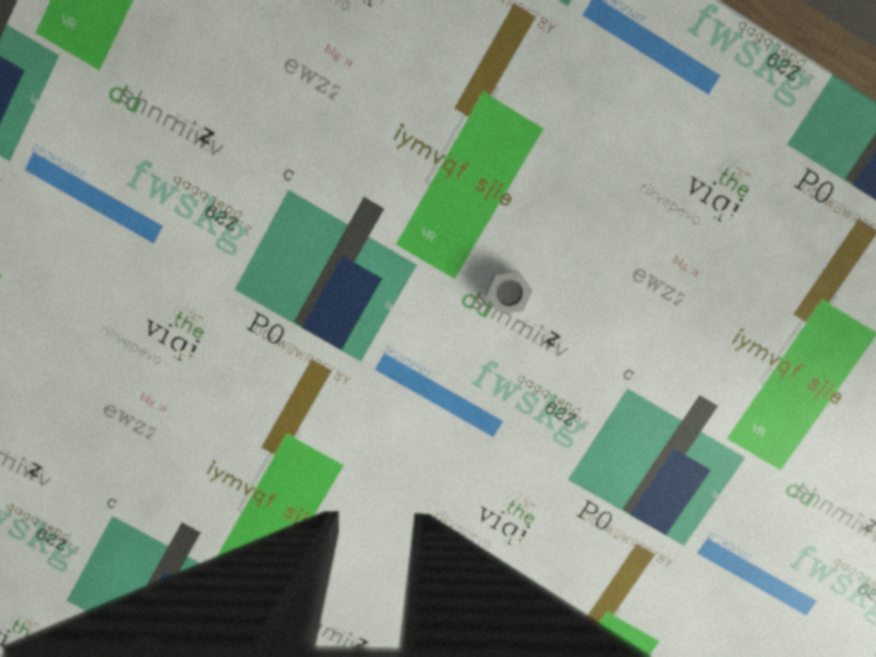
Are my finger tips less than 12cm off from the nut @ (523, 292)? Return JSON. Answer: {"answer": false}
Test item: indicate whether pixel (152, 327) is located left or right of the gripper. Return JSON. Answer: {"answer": "left"}
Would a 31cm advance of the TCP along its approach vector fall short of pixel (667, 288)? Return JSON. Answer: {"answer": false}
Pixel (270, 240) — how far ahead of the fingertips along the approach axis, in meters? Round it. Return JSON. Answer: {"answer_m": 0.22}
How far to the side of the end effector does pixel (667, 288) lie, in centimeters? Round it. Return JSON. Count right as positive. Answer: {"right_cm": 12}
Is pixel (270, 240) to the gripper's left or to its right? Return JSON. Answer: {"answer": "left"}
